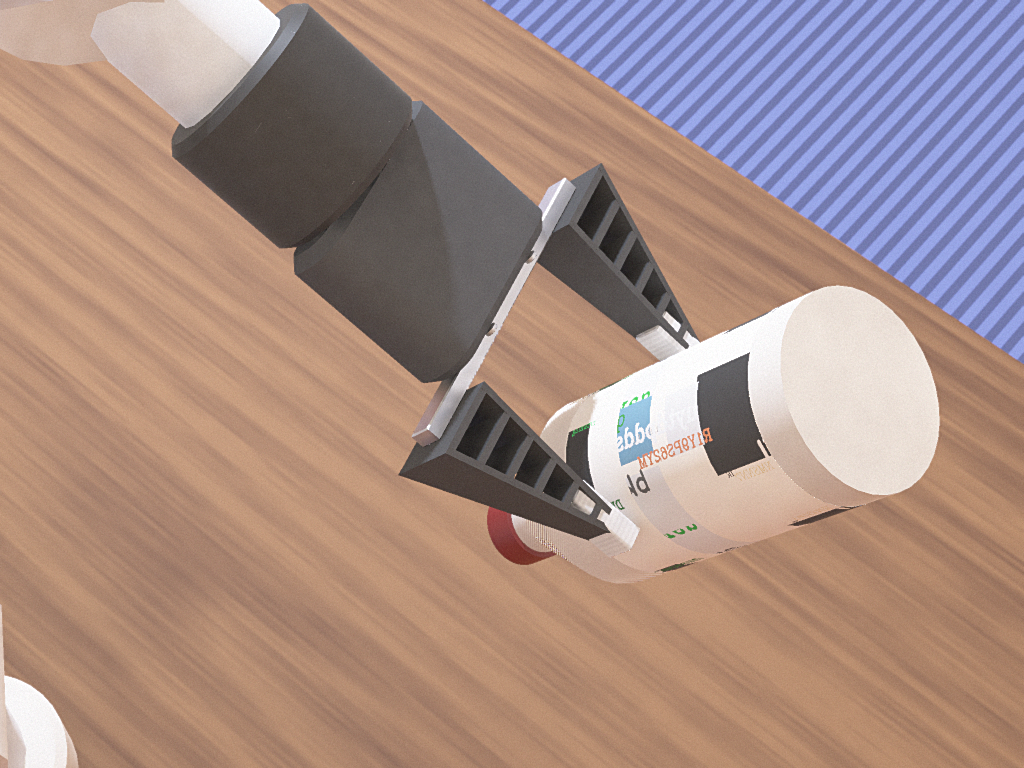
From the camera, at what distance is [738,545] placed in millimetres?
747

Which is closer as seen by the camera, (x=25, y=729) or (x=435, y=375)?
(x=435, y=375)

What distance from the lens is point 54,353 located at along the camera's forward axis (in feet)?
3.460

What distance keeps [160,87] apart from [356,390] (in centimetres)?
36.6

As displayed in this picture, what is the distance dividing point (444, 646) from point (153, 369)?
0.651 ft

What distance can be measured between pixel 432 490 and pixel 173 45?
0.375 m

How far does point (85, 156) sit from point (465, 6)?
0.210m

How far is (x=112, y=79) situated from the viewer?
1.132 metres

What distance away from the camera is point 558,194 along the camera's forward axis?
771 millimetres

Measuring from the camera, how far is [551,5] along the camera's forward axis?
2.194 m

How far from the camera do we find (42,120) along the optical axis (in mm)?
1120

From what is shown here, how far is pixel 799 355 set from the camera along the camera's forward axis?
69.1 cm

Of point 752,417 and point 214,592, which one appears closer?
point 752,417

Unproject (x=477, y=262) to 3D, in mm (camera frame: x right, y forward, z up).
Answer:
(-11, 728, 40)

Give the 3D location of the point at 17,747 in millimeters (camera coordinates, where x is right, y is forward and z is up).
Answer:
(-202, 908, -149)

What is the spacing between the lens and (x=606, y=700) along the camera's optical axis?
0.967 m

